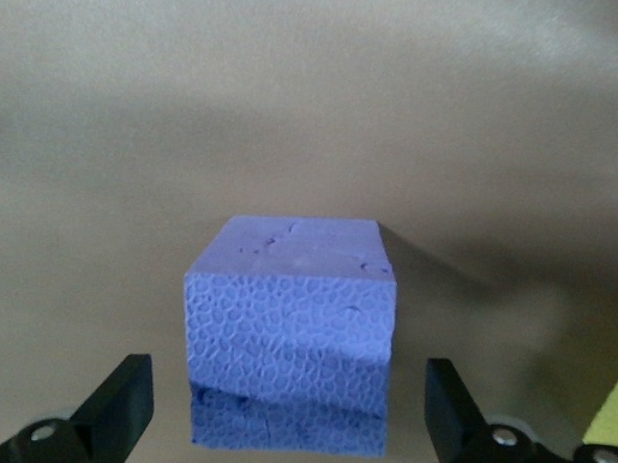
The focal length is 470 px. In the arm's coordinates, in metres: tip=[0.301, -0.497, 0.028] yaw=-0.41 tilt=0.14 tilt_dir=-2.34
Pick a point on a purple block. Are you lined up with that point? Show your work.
Purple block: at (289, 296)
Going straight down, the gripper lands at: (290, 381)
Error right in the image ≈ 0.004 m
Error up in the image ≈ 0.043 m
Image right, in the arm's axes = (cos(yaw), sin(yaw)) = (cos(-0.41), sin(-0.41)) = (0.917, -0.399)
Image up, in the arm's axes = (-sin(yaw), cos(yaw)) = (0.399, 0.917)
Move = error right × image right + error up × image up = 0.004 × (0.917, -0.399) + 0.043 × (0.399, 0.917) = (0.021, 0.038) m
Goal = tip + move = (0.301, -0.497) + (0.021, 0.038) = (0.322, -0.459) m
Distance to move = √(0.021² + 0.038²) = 0.043 m
Lined up (within 0.02 m)? 0.043 ≥ 0.02, so no
